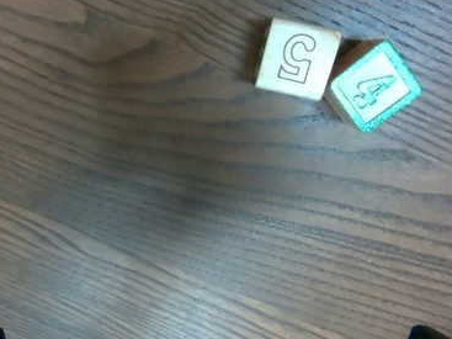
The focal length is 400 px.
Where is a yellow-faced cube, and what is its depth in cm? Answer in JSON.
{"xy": [302, 44], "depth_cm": 17.2}
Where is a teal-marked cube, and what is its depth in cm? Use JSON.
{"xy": [373, 88], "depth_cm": 17.4}
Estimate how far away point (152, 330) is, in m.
0.271
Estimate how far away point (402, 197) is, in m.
0.221
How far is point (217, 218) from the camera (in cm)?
23.7
